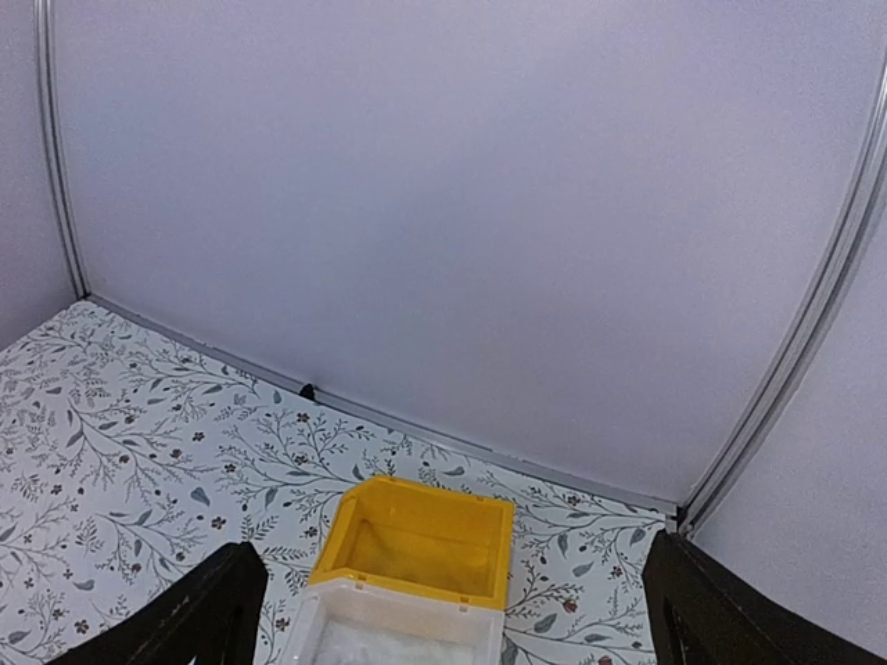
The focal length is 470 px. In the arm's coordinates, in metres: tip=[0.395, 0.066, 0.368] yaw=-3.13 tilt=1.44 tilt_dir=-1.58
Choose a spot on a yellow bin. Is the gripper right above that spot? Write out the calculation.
Yellow bin: pixel (405, 536)
Where the gripper would land: below the image
Offset right in the image ≈ -0.004 m
Offset up in the image ≈ 0.230 m
Image right, in the arm's axes = (cos(yaw), sin(yaw)) = (cos(-3.13), sin(-3.13)) = (-1.000, -0.012)
Image up, in the arm's axes = (-sin(yaw), cos(yaw)) = (0.012, -1.000)
Move = offset right × image right + offset up × image up = -0.004 × (-1.000, -0.012) + 0.230 × (0.012, -1.000) = (0.007, -0.230) m
Goal = tip + move = (0.395, 0.066) + (0.007, -0.230) = (0.402, -0.164) m
Length of the move = √(0.007² + (-0.230)²) = 0.230 m
Lined up (within 0.02 m)? 0.230 ≥ 0.02, so no
